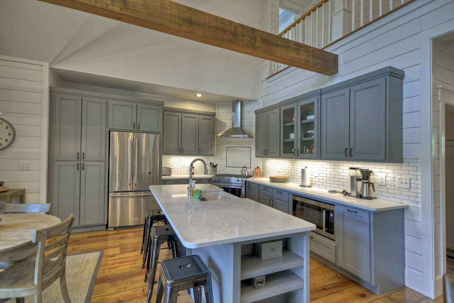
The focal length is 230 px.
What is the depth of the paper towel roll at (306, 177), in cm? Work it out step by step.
Opposite edges: (305, 166), (307, 187)
Real span ≈ 35.1 cm
Apparent span = √((307 - 305)² + (187 - 166)²) = 21 px
Distance = focal length · real span / apparent span = 230 · 35.1 / 21 = 384.4 cm
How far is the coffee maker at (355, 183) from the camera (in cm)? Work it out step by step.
Opposite edges: (355, 167), (356, 195)
Real span ≈ 36.9 cm
Apparent span = √((356 - 355)² + (195 - 167)²) = 28 px
Distance = focal length · real span / apparent span = 230 · 36.9 / 28 = 303.1 cm
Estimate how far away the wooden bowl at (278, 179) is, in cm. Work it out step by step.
Opposite edges: (269, 178), (287, 179)
Real span ≈ 34.8 cm
Apparent span = √((287 - 269)² + (179 - 178)²) = 18 px
Distance = focal length · real span / apparent span = 230 · 34.8 / 18 = 444.7 cm
